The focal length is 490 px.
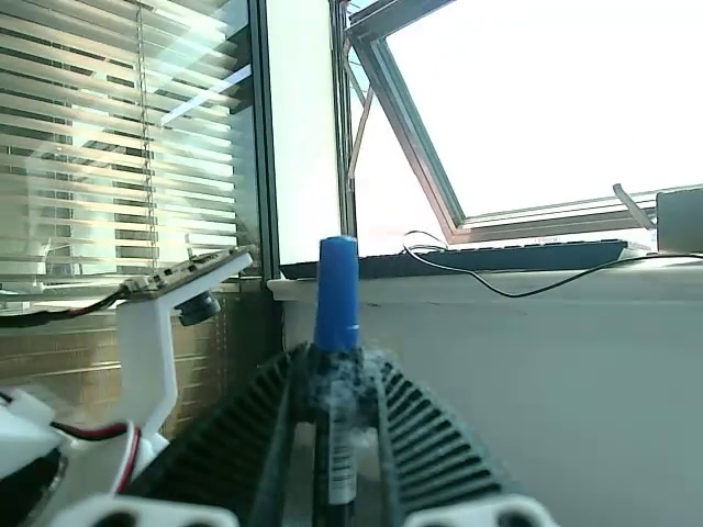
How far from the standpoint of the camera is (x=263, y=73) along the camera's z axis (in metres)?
0.766

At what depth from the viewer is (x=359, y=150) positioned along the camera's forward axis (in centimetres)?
91.8

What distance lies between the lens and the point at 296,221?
818 millimetres

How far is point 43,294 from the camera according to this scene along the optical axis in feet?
2.031

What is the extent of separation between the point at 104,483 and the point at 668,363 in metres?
0.416

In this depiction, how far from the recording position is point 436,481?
85mm

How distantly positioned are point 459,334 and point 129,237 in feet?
1.524

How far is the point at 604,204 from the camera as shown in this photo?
2.807ft

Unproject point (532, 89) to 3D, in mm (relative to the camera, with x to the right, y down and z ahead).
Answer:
(278, -289, 821)

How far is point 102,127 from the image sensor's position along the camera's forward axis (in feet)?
2.146

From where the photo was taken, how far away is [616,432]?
0.437 metres

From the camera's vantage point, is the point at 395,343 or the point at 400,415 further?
the point at 395,343

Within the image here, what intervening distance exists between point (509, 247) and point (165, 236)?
1.603 ft

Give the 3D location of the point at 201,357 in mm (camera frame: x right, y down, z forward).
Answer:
(-242, 140, 743)

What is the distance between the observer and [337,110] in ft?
2.896

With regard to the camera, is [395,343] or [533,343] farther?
[395,343]

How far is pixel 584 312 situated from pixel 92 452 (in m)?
0.408

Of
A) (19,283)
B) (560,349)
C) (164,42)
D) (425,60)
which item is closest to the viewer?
(560,349)

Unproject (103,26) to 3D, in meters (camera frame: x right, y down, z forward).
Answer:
(-0.335, -0.306, 0.640)

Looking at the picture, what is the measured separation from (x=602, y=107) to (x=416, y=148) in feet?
1.135

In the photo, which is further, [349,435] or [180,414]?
[180,414]

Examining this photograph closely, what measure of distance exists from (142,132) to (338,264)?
676 millimetres

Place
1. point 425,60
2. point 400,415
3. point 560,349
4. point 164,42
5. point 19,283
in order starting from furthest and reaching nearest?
point 425,60 > point 164,42 > point 19,283 > point 560,349 > point 400,415
